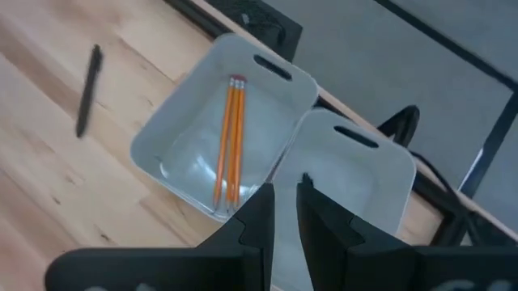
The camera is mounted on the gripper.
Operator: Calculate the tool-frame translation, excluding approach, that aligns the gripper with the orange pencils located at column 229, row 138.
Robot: 52 mm to the left / 59 mm down
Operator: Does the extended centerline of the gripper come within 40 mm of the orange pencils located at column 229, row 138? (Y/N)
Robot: N
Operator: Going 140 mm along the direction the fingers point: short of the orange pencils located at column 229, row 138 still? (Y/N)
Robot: Y
